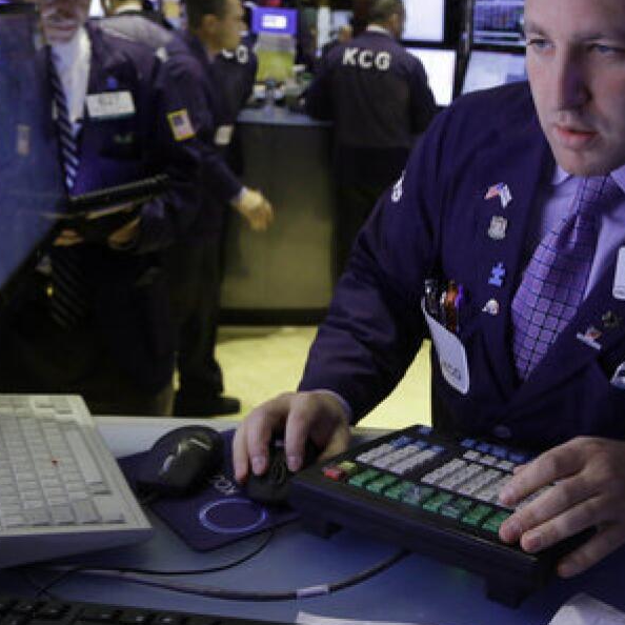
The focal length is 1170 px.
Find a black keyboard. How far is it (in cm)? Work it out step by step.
Position in the image: (429, 505)
Endpoints: (310, 467), (570, 548)
Size in pixels = √((570 − 310)² + (548 − 467)²) = 272 px
Physical size ≈ 20.6 cm
Depth = focal length × physical size / size in pixels = 1170 × 20.6 / 272 = 88.6 cm
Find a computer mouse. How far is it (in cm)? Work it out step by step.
Position in the image: (182, 462)
Endpoints: (136, 488), (223, 437)
Size in pixels = √((223 − 136)² + (488 − 437)²) = 101 px
Physical size ≈ 8.3 cm
Depth = focal length × physical size / size in pixels = 1170 × 8.3 / 101 = 96.1 cm
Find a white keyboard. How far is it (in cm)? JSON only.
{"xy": [21, 484], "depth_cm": 88.8}
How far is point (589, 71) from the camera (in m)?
1.047
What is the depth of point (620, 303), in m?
1.064
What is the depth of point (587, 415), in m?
1.081
